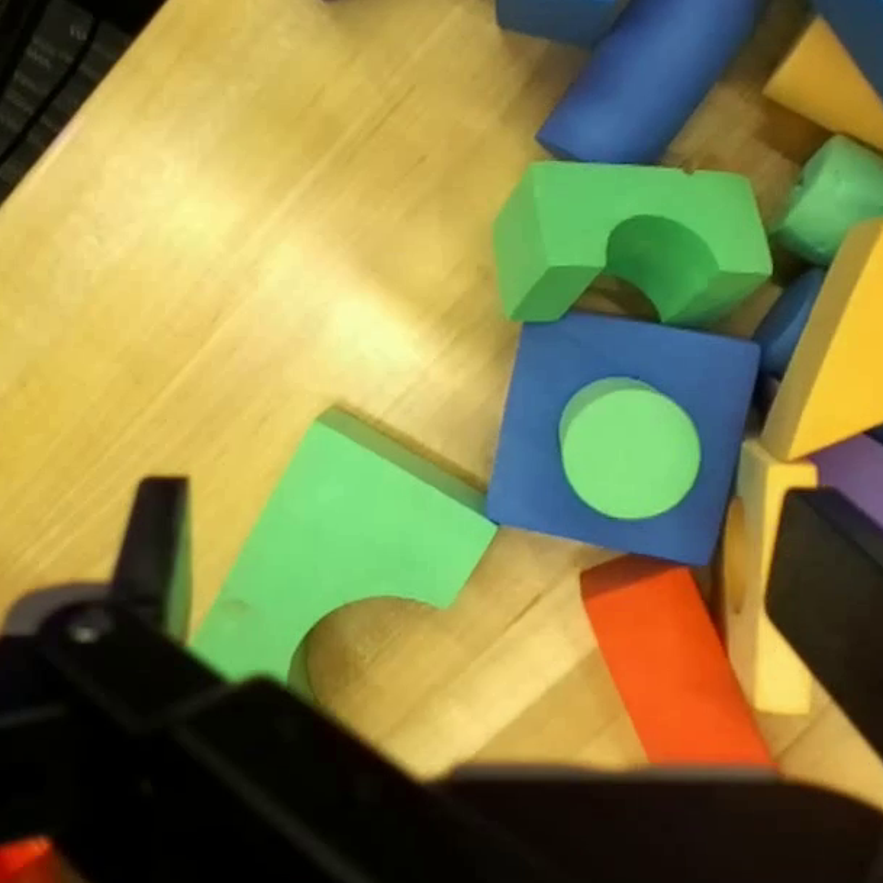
[request] If you ran np.fliplr on the photo, which side would the red block seen at <674, 670> appear on, left or right?
[reply] left
[request] Drag the red block seen at <674, 670> horizontally toward the nearest side edge of the frame. Which of its sides is at the back, right or left?
[reply] left
